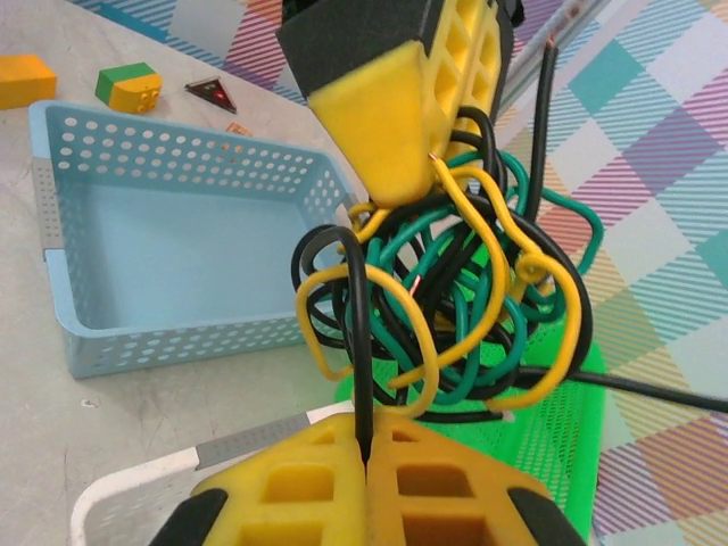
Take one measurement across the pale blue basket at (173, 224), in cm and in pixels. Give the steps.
Real size ~ 21.6 cm
Edges: (182, 125), (216, 356)
Size in pixels = sqrt((216 - 182)**2 + (356 - 125)**2) = 233 px
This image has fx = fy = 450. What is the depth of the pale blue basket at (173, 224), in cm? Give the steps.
Depth = focal length * real size / size in pixels = 450 * 21.6 / 233 = 41.7 cm
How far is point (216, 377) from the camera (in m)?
0.38
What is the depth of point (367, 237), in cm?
12.3
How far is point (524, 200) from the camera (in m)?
0.11
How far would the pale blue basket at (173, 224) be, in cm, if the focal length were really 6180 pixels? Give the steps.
Depth = focal length * real size / size in pixels = 6180 * 21.6 / 233 = 572.9 cm
